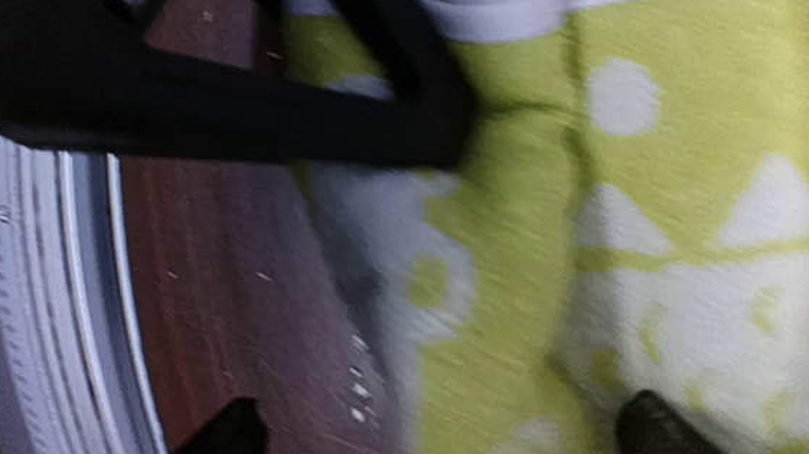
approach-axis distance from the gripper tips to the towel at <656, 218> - 1 cm.
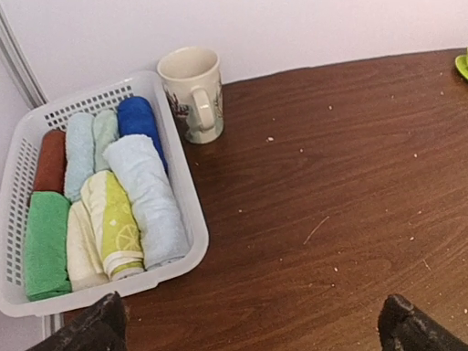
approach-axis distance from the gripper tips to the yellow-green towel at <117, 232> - 18 cm.
